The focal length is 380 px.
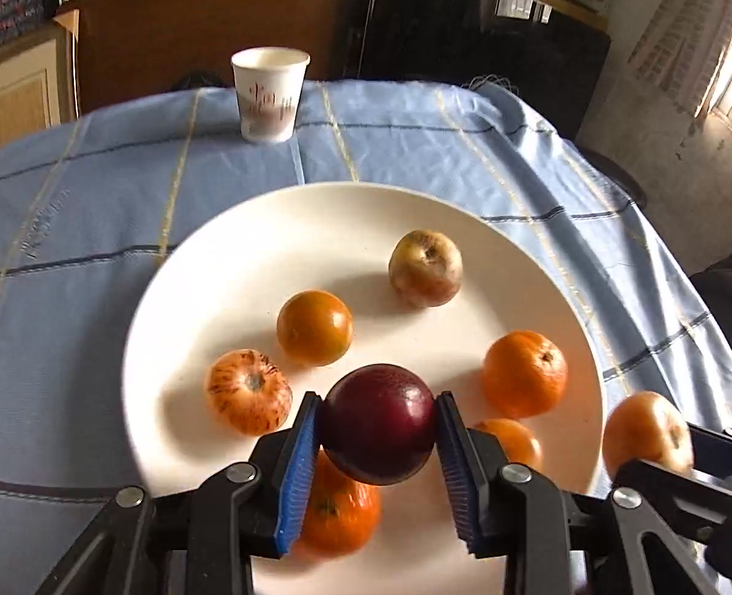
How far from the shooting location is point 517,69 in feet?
3.443

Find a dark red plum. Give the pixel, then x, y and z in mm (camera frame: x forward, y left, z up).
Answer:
[380, 424], at (104, -4, -36)

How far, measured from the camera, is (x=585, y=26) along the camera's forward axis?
92.6 cm

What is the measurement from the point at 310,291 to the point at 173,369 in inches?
3.14

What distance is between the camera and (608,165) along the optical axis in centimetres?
120.8

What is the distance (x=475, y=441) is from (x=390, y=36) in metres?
1.144

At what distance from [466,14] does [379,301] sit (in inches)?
44.05

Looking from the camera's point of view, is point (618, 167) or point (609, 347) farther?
point (618, 167)

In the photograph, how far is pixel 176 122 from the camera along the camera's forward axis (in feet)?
1.127

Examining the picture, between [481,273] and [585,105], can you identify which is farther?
[585,105]

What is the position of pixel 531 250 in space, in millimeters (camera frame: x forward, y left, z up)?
(300, -142, 42)

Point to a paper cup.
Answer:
[270,94]

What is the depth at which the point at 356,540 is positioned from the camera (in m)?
0.119

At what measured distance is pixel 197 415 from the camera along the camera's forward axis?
164mm

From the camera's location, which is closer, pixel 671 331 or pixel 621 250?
pixel 671 331

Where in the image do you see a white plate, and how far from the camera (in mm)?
(187, 286), 188 mm

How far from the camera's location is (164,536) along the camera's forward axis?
6.1 cm

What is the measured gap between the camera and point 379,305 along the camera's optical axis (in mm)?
231

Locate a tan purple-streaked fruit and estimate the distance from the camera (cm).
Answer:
[647,433], 9.5 cm

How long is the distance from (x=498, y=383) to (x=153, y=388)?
16.7 centimetres

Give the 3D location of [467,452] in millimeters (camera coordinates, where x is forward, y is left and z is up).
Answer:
(83, -24, -37)
